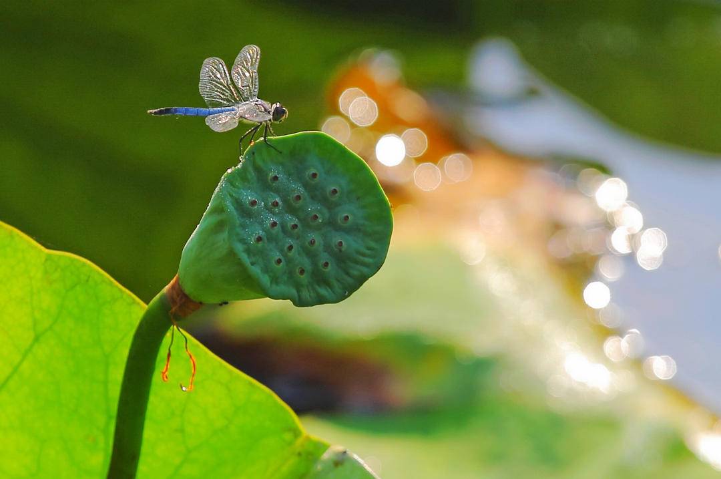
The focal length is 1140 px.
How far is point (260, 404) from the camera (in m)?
0.395
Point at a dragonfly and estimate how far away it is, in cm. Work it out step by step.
Position in the image: (233, 98)
Endpoints: (149, 109), (286, 109)
Apparent size = 286 - 149 = 137 px
Real size ~ 4.2 cm
Distance = focal length * real size / apparent size = 1140 * 4.2 / 137 = 34.9 cm
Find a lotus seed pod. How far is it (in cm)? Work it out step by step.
Position in the image: (289, 226)
Endpoints: (178, 273), (380, 187)
Apparent size = sqrt((380 - 178)**2 + (273 - 187)**2) = 220 px
Real size ~ 5.9 cm
Distance = focal length * real size / apparent size = 1140 * 5.9 / 220 = 30.6 cm
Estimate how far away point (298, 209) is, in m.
0.305
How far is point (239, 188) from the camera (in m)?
0.306
